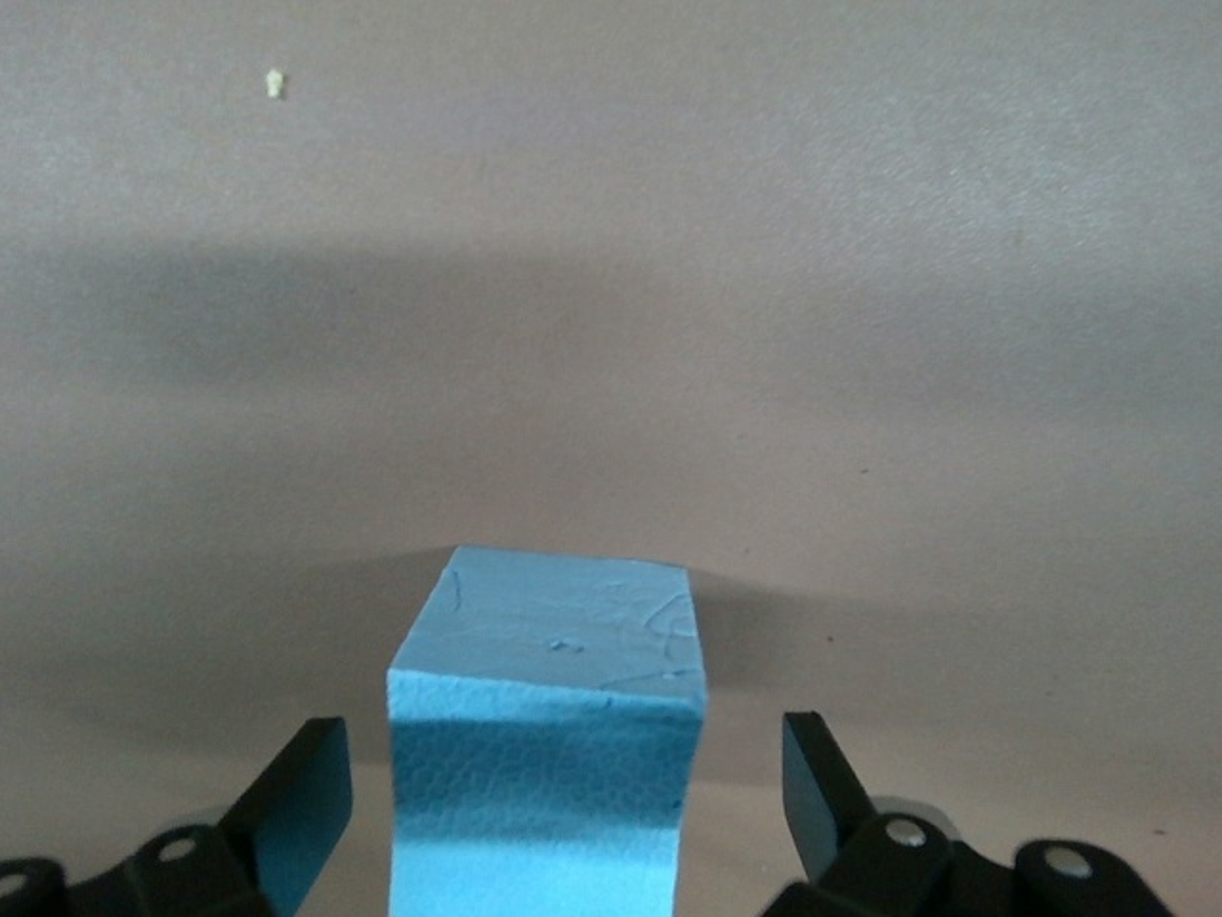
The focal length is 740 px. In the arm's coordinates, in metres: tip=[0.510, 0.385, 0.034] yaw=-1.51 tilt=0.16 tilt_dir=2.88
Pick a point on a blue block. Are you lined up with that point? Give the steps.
Blue block: pixel (545, 679)
Where the gripper would land: (567, 730)
Offset right in the image: about -0.001 m
Offset up in the image: about 0.028 m
Image right, in the arm's axes = (cos(yaw), sin(yaw)) = (cos(-1.51), sin(-1.51)) = (0.061, -0.998)
Image up, in the arm's axes = (-sin(yaw), cos(yaw)) = (0.998, 0.061)
Move = offset right * image right + offset up * image up = -0.001 * (0.061, -0.998) + 0.028 * (0.998, 0.061) = (0.028, 0.003) m
Goal = tip + move = (0.510, 0.385) + (0.028, 0.003) = (0.538, 0.388) m
Distance to move = sqrt(0.028^2 + 0.003^2) = 0.028 m
Lined up (within 0.02 m)? 0.028 >= 0.02, so no
